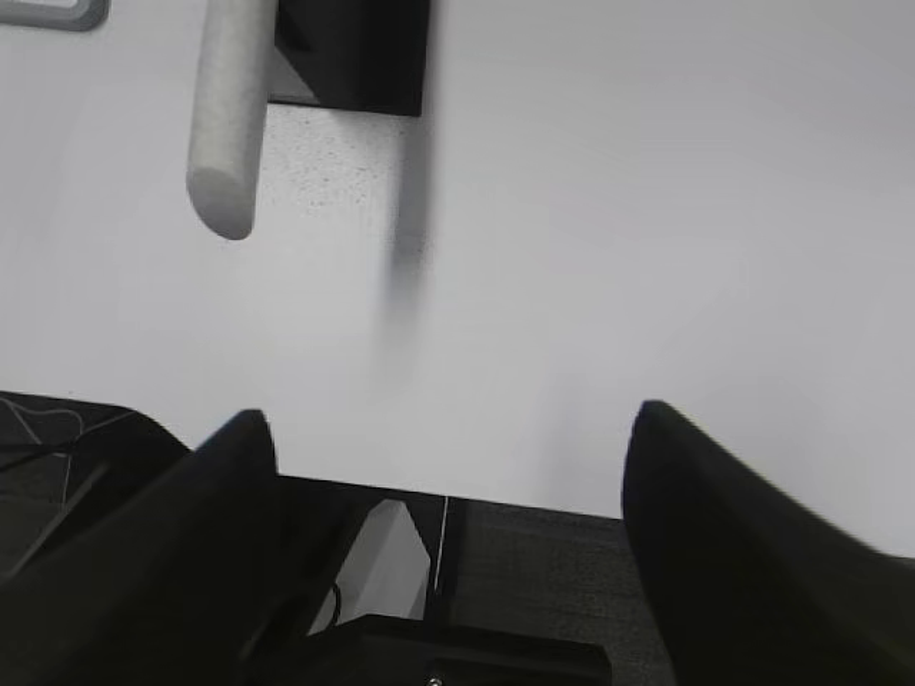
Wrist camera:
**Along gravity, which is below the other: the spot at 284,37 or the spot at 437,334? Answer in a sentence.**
The spot at 437,334 is lower.

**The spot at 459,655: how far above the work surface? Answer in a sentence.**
It's 1 in up.

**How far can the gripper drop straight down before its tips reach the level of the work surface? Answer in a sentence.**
The tips are 9 in up.

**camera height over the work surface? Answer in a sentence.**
The camera is at 14 in.

